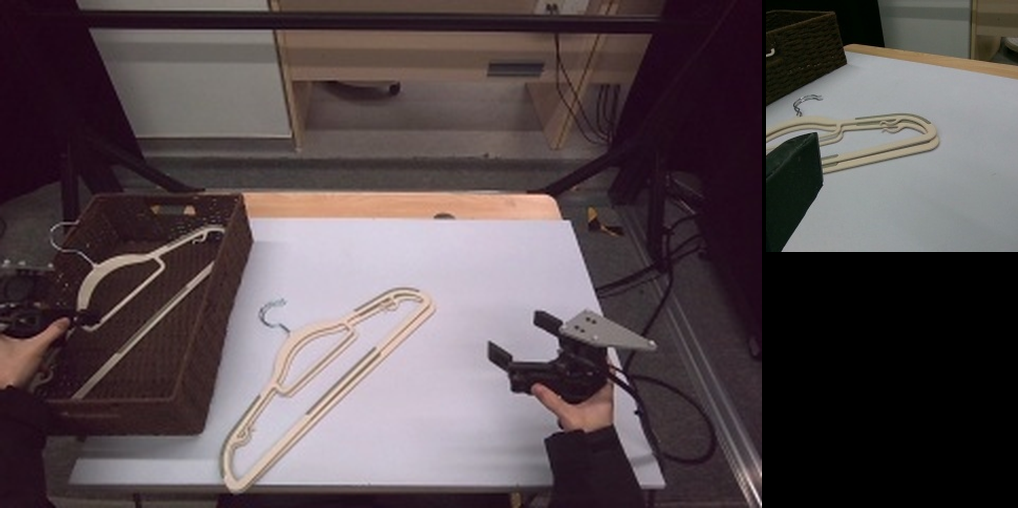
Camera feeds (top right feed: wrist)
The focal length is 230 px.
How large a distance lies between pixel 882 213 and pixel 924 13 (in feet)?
4.988

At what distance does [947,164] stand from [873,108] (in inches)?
6.83

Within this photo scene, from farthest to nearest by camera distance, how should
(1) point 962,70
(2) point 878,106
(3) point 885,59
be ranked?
(3) point 885,59
(1) point 962,70
(2) point 878,106

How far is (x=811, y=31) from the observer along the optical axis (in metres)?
0.477

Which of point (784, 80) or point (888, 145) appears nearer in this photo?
point (888, 145)

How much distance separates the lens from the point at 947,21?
4.718ft

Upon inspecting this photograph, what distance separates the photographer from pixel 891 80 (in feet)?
1.506

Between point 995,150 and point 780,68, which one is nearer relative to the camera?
point 995,150

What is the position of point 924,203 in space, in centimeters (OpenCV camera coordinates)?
(3.3, 7.9, 23.2)

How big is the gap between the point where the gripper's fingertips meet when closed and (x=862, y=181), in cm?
17.4

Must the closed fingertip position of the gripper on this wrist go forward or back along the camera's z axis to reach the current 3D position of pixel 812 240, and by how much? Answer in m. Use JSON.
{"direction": "forward", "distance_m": 0.111}

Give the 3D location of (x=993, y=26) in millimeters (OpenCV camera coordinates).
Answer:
(607, -594, 1319)

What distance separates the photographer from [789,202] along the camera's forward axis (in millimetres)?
74

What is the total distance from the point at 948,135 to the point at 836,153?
153 millimetres

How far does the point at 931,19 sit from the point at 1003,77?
1.249 metres

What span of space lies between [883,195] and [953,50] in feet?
4.845

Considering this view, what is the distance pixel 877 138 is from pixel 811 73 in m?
0.269

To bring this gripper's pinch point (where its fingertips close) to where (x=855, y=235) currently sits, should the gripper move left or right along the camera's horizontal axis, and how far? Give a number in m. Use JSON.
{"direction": "left", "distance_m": 0.051}

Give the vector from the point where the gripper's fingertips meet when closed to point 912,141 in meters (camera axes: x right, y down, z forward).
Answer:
(0.011, 0.012, 0.193)

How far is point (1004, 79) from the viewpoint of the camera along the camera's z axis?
393 millimetres

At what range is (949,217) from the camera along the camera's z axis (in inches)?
8.42

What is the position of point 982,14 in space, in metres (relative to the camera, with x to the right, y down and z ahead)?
(0.542, -0.666, 1.317)

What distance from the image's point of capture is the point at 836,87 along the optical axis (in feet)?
1.558

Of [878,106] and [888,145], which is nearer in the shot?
[888,145]

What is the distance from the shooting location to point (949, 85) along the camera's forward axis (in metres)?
0.407

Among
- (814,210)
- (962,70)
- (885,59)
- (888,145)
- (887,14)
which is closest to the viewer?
(814,210)

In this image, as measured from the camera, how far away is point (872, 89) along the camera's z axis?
0.441m
